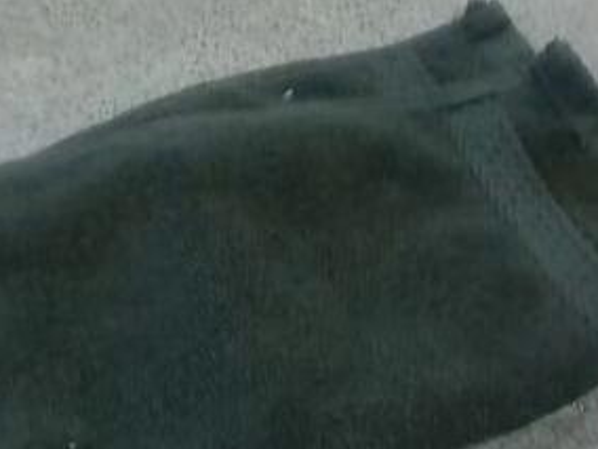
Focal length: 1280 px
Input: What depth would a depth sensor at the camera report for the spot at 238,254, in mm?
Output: 362 millimeters.
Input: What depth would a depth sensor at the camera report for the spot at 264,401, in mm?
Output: 342 millimeters.
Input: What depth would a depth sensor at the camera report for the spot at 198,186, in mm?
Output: 369 millimeters.
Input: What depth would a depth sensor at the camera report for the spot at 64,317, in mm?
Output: 336 millimeters.
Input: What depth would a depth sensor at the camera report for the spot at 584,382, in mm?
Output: 394 millimeters.
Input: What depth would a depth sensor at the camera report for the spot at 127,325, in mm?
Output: 340 millimeters.
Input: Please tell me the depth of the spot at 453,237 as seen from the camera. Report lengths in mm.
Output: 407 millimeters.
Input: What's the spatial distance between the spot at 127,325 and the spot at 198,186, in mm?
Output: 51 millimeters.
